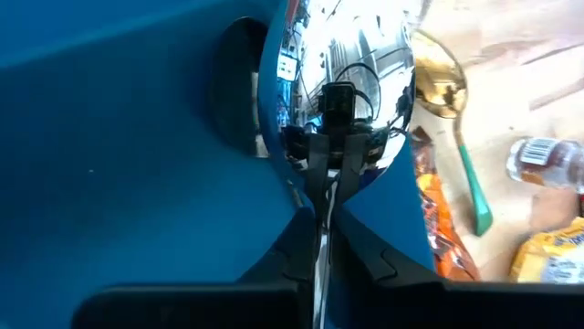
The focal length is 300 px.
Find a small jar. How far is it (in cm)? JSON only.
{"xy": [546, 159], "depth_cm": 23.8}
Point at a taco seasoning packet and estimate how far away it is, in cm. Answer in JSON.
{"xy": [457, 269], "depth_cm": 20.4}
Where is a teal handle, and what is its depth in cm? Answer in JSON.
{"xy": [484, 215], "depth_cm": 24.9}
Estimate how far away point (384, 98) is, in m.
0.094
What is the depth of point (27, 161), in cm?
11.6
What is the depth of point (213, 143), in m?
0.146
